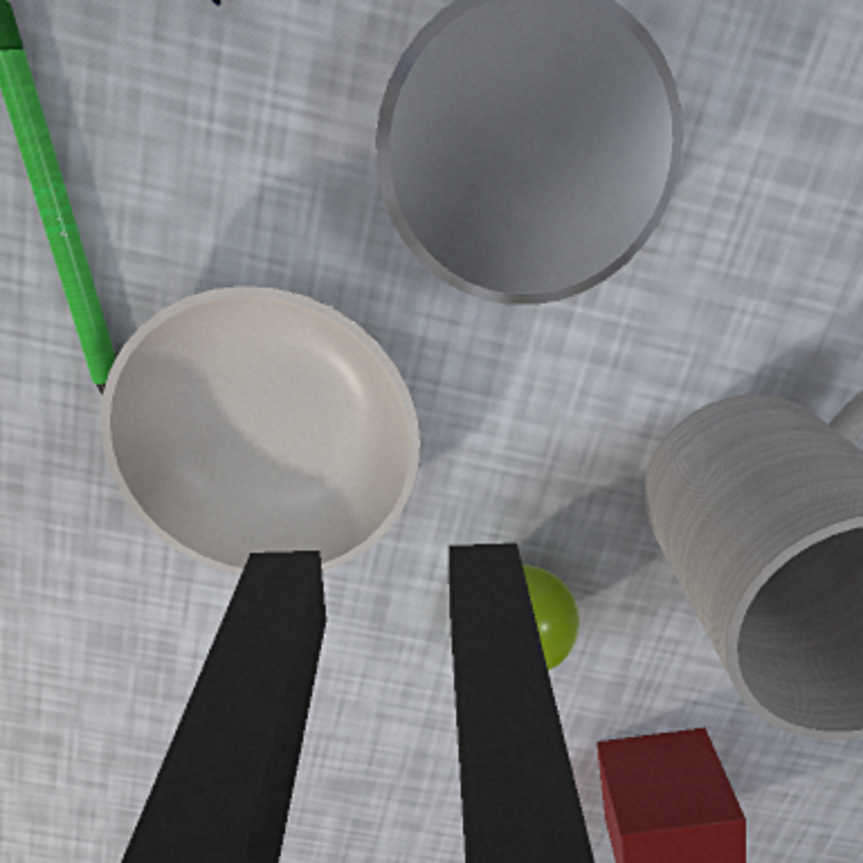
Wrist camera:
Lining my fingers up with the pen takes a sideways move of 0.11 metres to the left.
I need to move sideways to line up with the block, and the move is 0.10 metres to the right.
The up/down offset of the block from the tool axis, in the tool frame, is 0.16 metres down.
The forward distance from the fingertips along the gripper's axis to the mug is 0.08 metres.
Taken left-right from the claw, the mug is located 0.15 metres to the right.
